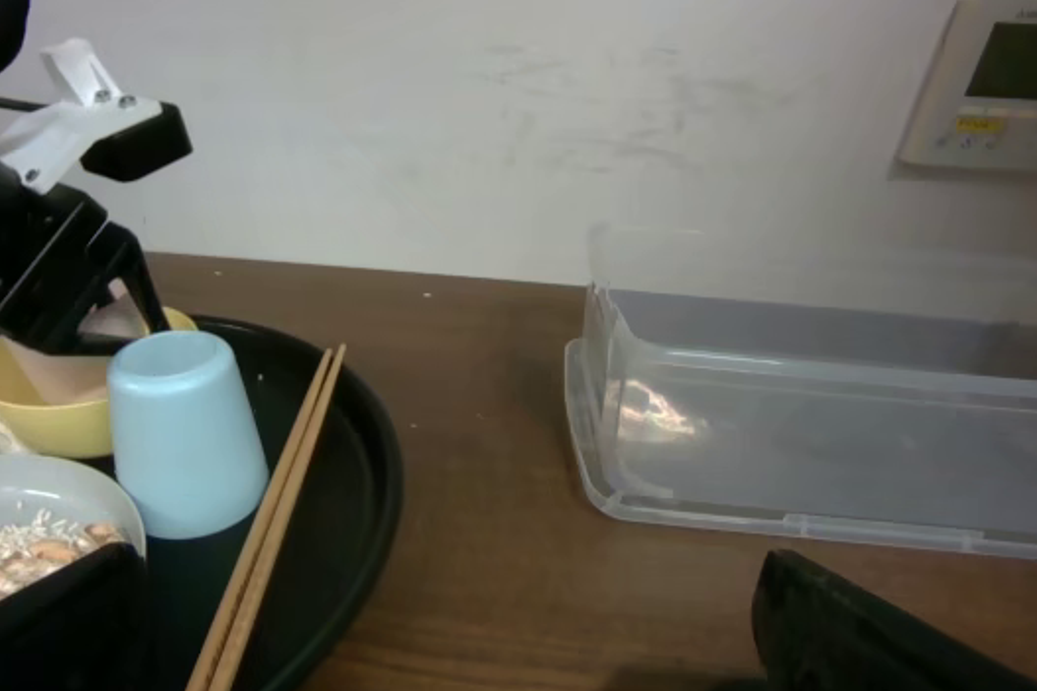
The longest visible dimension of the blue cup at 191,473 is 4.0 inches.
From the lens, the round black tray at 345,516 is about 13.2 inches away.
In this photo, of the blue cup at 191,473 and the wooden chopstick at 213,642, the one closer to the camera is the wooden chopstick.
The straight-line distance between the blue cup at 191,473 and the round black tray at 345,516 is 3.2 inches.
